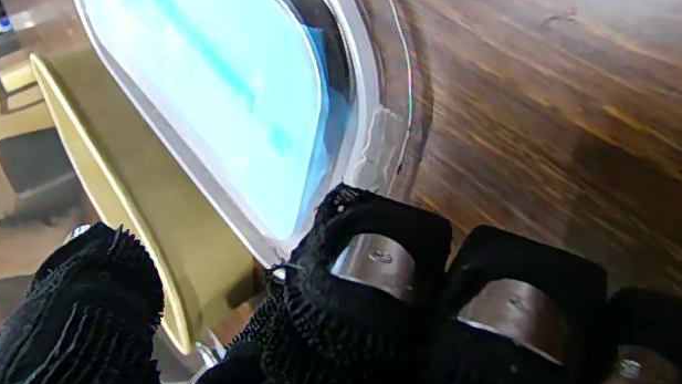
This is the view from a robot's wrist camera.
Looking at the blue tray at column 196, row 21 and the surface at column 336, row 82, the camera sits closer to the surface at column 336, row 82.
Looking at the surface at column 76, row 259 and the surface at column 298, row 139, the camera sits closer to the surface at column 76, row 259.
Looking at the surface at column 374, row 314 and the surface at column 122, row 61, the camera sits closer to the surface at column 374, row 314.
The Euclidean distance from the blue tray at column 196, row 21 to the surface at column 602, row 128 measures 142 mm.
